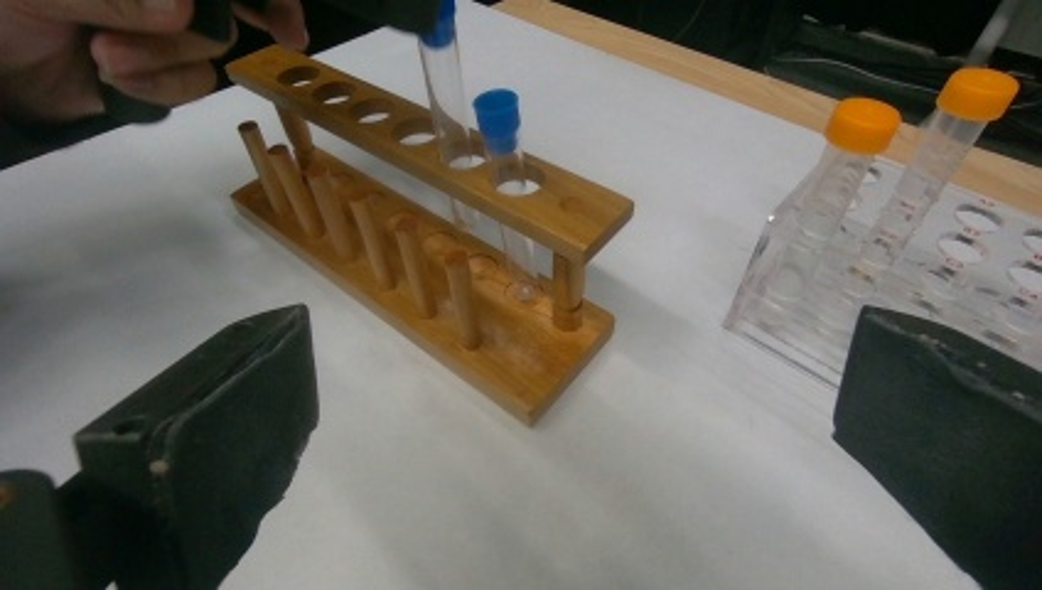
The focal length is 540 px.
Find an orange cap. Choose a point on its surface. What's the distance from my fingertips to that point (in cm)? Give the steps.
Where the fingertips would meet: pixel (562, 325), depth ~ 11.2 cm
Orange cap: pixel (979, 92), depth ~ 19.2 cm
Forward = object depth - fingertip depth = 19.2 - 11.2 = 8.0 cm
Right of the fingertips ~ 15.7 cm
Down from the fingertips ~ -7.9 cm
Distance = sqrt(forward**2 + right**2 + down**2) = sqrt(8.0**2 + 15.7**2 + (-7.9)**2) = 19.3 cm
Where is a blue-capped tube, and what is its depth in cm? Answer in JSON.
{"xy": [497, 109], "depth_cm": 19.1}
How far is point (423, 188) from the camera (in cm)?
35.7
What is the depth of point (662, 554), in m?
0.203
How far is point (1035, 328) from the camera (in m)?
0.184
